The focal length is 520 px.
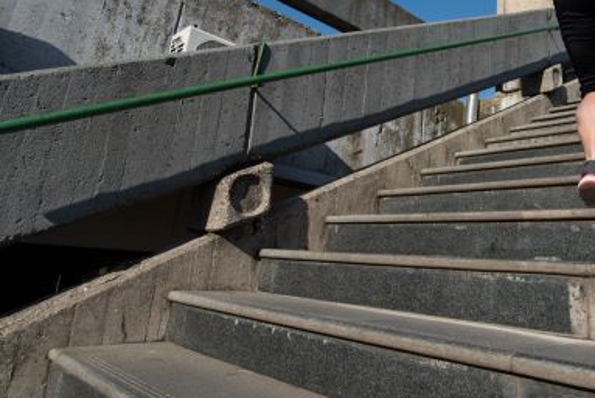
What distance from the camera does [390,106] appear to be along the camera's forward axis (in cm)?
412

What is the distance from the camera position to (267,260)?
318 centimetres

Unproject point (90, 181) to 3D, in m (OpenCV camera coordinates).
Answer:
(-0.94, -0.11, 2.81)

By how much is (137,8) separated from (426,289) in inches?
134

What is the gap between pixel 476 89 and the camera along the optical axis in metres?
4.88

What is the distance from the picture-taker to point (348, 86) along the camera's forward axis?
12.6 ft

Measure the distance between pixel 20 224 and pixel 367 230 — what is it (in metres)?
1.66

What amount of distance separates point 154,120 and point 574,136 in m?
2.91

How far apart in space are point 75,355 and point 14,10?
258 cm

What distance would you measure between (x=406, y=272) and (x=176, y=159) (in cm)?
144

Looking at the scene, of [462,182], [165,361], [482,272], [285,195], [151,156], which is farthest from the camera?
[285,195]

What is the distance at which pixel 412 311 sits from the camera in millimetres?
2270

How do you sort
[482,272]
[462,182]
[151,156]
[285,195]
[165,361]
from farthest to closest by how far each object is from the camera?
[285,195]
[462,182]
[151,156]
[165,361]
[482,272]

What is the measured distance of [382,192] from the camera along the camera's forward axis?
375 centimetres

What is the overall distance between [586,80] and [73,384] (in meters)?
2.66

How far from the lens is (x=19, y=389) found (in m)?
2.59

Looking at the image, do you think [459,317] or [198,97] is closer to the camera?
[459,317]

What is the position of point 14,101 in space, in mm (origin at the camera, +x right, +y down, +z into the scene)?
(-1178, -446, 2573)

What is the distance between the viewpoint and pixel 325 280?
2742 millimetres

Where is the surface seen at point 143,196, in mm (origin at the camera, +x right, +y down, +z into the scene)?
(-746, -36, 2958)

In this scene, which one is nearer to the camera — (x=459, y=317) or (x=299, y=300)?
(x=459, y=317)

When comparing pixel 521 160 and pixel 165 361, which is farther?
pixel 521 160

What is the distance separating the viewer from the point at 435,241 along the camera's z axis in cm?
270
